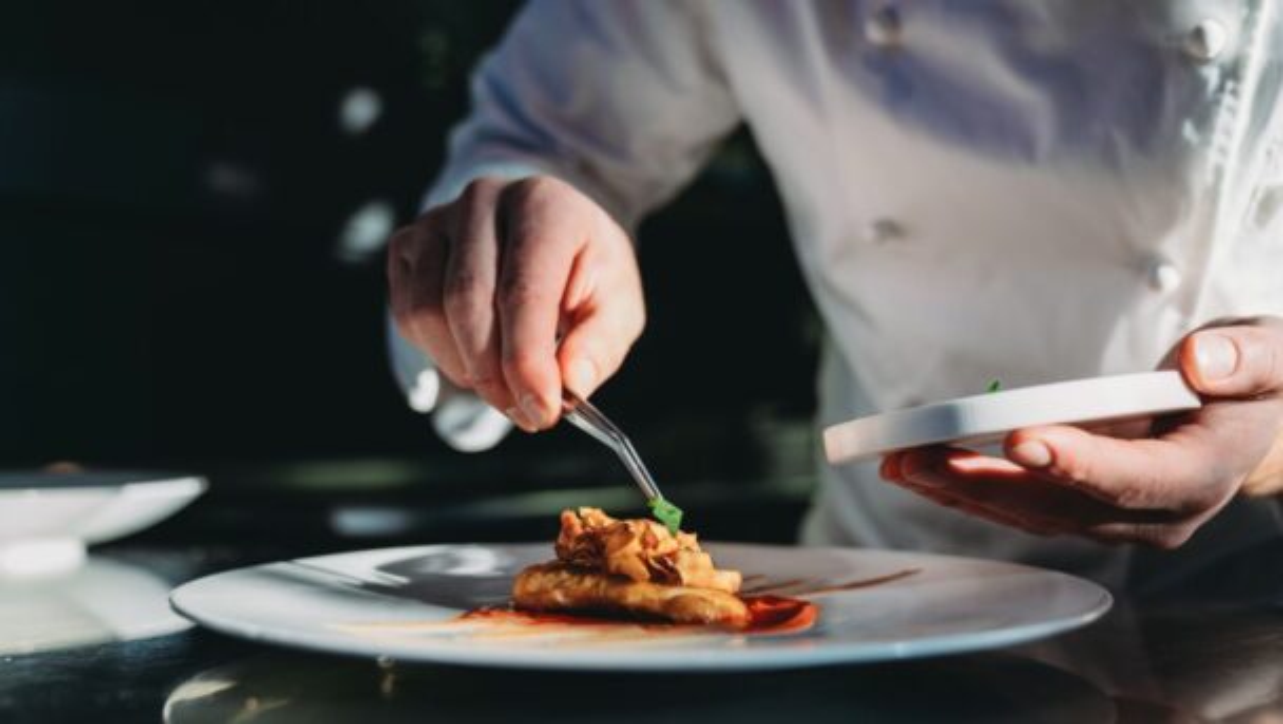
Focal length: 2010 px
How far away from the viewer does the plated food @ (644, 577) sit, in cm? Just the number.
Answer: 70.5
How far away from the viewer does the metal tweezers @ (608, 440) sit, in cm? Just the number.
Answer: 80.1
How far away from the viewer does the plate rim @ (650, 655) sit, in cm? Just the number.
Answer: 56.6
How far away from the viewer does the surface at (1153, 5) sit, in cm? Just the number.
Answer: 87.4
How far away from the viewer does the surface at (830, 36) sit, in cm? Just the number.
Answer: 98.9
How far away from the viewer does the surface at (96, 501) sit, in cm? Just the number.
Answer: 86.5
